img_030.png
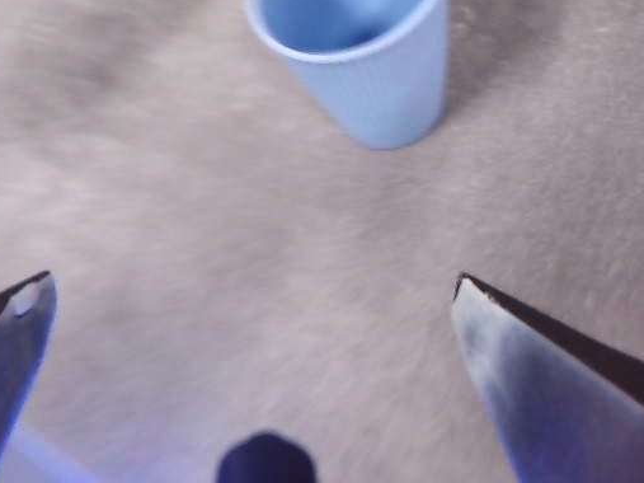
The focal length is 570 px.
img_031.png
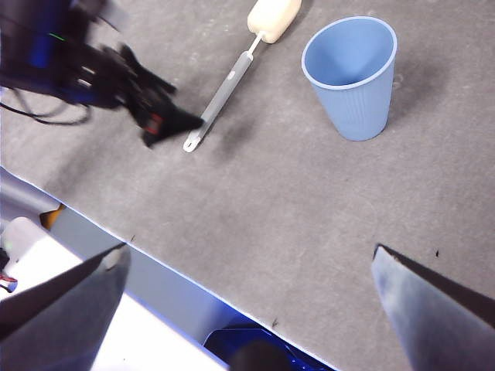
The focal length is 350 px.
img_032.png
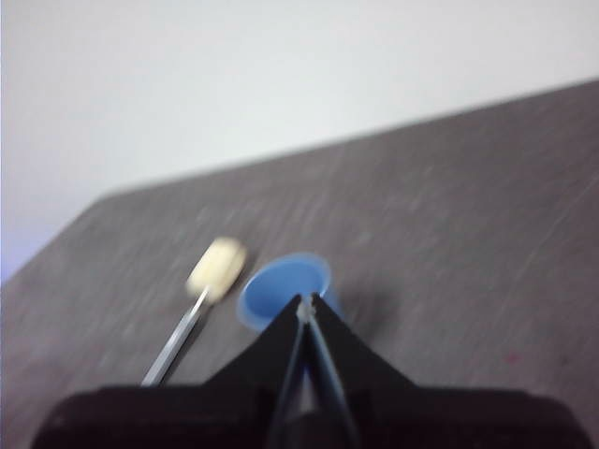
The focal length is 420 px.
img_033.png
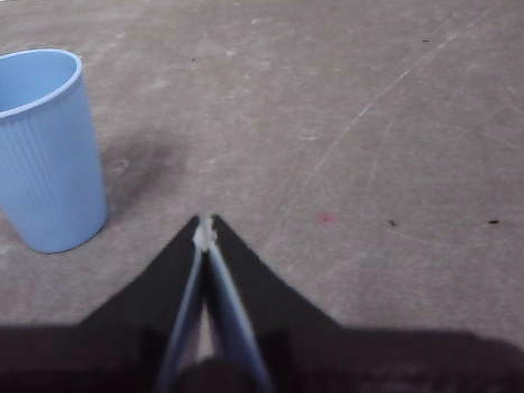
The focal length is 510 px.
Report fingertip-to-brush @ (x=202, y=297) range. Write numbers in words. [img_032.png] four hundred thirty-nine millimetres
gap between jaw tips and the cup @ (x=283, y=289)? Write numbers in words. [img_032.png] two hundred seventy-seven millimetres
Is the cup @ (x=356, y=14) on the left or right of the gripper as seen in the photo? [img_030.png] right
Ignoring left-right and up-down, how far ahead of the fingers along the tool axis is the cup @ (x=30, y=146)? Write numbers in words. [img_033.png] one hundred twenty-eight millimetres
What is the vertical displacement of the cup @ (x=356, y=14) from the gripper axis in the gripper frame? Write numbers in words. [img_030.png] forty-three millimetres up
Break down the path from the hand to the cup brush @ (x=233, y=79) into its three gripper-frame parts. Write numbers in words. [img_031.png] twenty-eight millimetres left; thirty-two millimetres up; four hundred millimetres forward
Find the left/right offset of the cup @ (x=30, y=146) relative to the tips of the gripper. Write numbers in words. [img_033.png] ninety millimetres left
